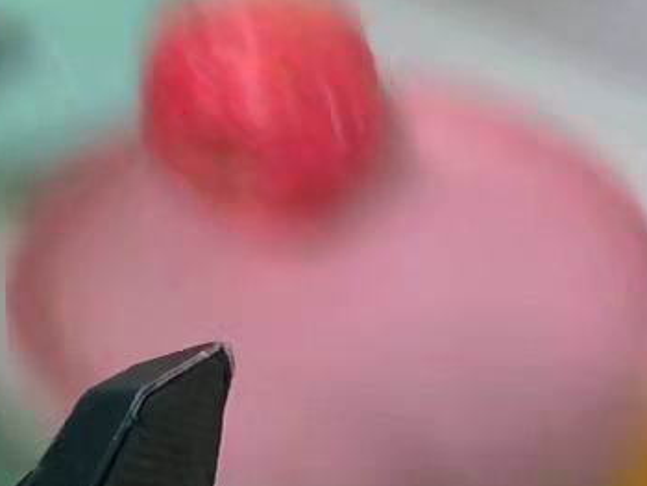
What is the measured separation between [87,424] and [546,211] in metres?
0.220

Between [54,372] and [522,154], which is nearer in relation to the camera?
[54,372]

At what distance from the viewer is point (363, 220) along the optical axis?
10.14 inches

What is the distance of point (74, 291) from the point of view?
0.233m

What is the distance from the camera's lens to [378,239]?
0.252 m

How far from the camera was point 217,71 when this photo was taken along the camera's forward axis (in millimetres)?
237

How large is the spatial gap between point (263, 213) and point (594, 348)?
0.387ft

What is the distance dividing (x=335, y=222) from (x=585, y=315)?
9.0cm

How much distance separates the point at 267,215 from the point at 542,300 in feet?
0.318

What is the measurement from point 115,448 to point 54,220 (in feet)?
0.669

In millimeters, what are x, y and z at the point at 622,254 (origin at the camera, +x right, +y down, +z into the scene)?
(104, 3, 245)

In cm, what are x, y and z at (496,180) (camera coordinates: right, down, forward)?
(6.7, -2.4, 27.9)

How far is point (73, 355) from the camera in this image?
0.706 ft

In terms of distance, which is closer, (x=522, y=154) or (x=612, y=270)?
(x=612, y=270)

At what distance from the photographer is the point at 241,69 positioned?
23.7cm

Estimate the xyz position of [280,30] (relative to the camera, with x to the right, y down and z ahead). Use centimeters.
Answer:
(-1.3, -6.7, 24.3)

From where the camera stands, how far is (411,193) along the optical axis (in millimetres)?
271

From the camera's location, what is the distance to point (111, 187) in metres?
0.267

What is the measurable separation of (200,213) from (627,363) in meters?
0.147

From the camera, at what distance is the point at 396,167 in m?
0.283
